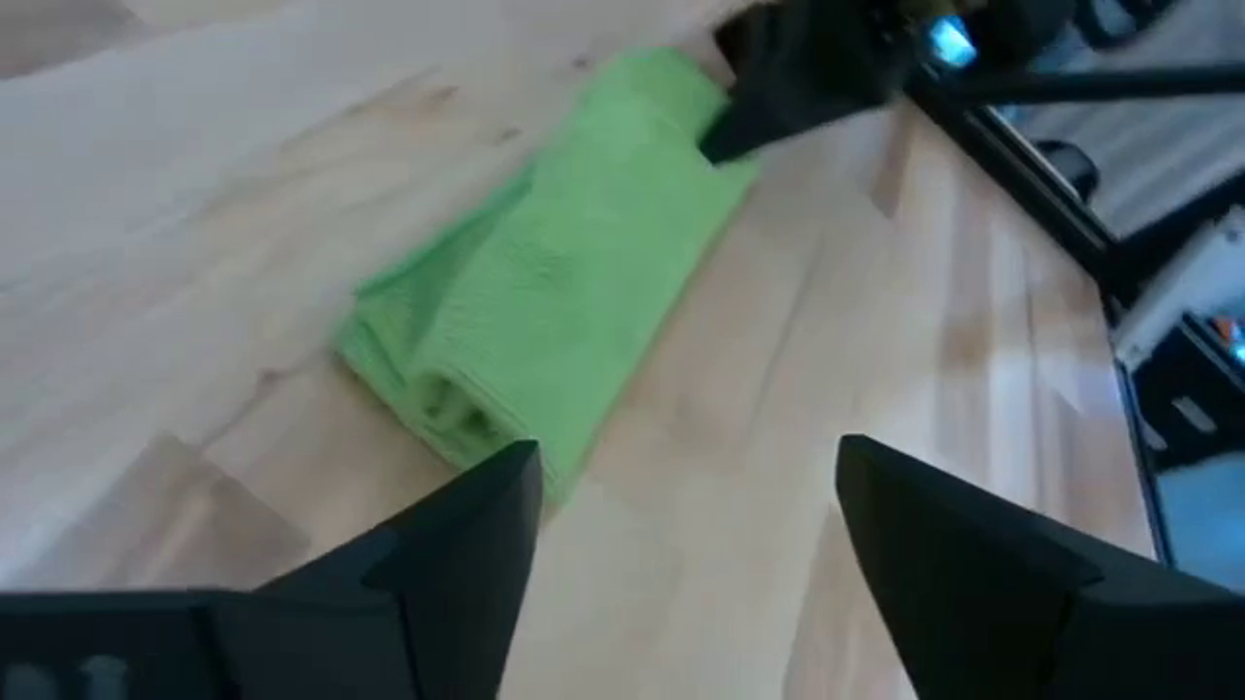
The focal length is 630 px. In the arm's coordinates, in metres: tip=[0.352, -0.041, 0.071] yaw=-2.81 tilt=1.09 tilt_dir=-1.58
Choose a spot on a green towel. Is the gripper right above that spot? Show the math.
Green towel: pixel (495, 337)
Spot straight below the gripper: (503, 582)
Offset right in the image ≈ -0.017 m
Offset up in the image ≈ 0.065 m
Image right, in the arm's axes = (cos(yaw), sin(yaw)) = (cos(-2.81), sin(-2.81)) = (-0.946, -0.326)
Image up, in the arm's axes = (-sin(yaw), cos(yaw)) = (0.326, -0.946)
Move = offset right × image right + offset up × image up = -0.017 × (-0.946, -0.326) + 0.065 × (0.326, -0.946) = (0.037, -0.056) m
Goal = tip + move = (0.352, -0.041) + (0.037, -0.056) = (0.389, -0.097) m
Distance to move = √(0.037² + (-0.056)²) = 0.067 m
Lined up (within 0.02 m)? 0.067 ≥ 0.02, so no
